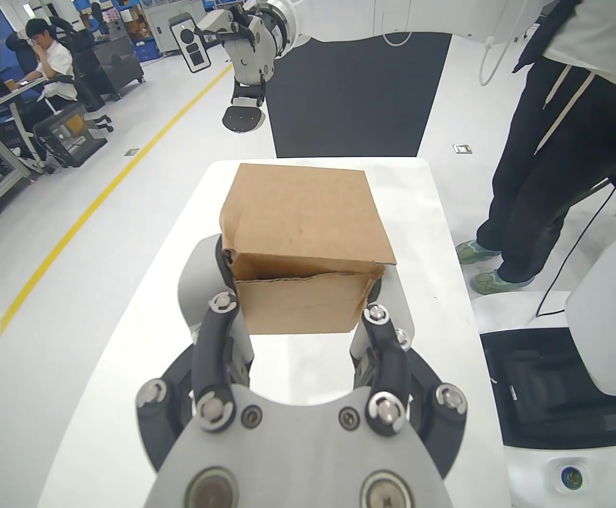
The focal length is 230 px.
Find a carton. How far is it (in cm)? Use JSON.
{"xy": [301, 239], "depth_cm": 10.3}
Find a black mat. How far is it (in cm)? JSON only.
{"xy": [357, 95], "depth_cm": 95.2}
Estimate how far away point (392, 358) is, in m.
0.072
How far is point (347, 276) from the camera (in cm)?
10.2
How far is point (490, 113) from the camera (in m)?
2.009
